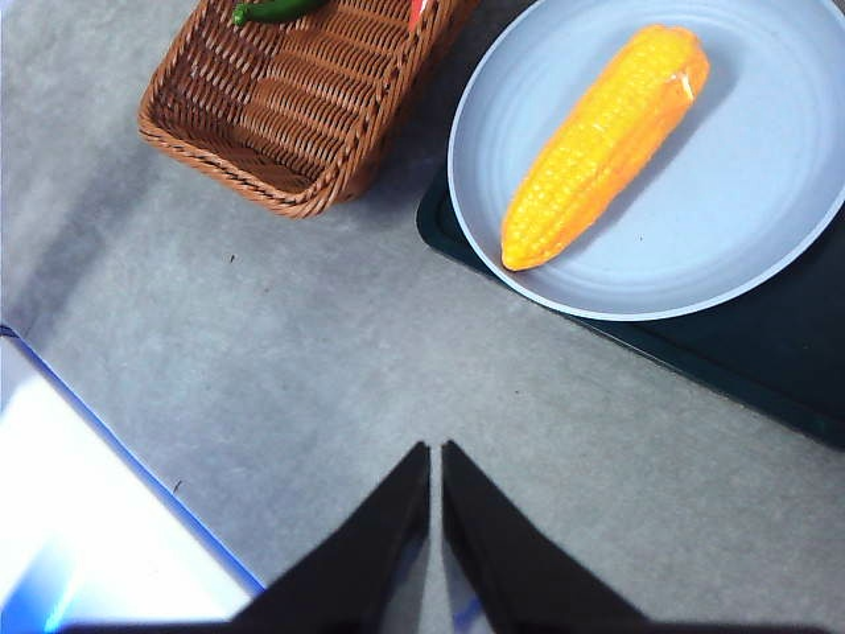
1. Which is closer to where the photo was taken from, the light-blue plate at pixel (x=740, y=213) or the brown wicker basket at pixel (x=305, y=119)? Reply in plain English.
When the light-blue plate at pixel (x=740, y=213) and the brown wicker basket at pixel (x=305, y=119) are compared by distance to the camera, the closer is the light-blue plate.
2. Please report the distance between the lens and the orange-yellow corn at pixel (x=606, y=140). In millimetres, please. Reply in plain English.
The camera sees the orange-yellow corn at pixel (x=606, y=140) at a depth of 279 mm.
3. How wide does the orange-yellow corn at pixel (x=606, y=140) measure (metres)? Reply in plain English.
A grasp on the orange-yellow corn at pixel (x=606, y=140) requires a jaw opening of about 0.043 m.
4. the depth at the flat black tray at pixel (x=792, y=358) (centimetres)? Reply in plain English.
Measured from the camera, the flat black tray at pixel (x=792, y=358) is 26.6 cm away.
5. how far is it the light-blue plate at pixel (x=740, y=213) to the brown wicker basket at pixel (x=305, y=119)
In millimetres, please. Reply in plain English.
The vector from the light-blue plate at pixel (x=740, y=213) to the brown wicker basket at pixel (x=305, y=119) has a length of 279 mm.
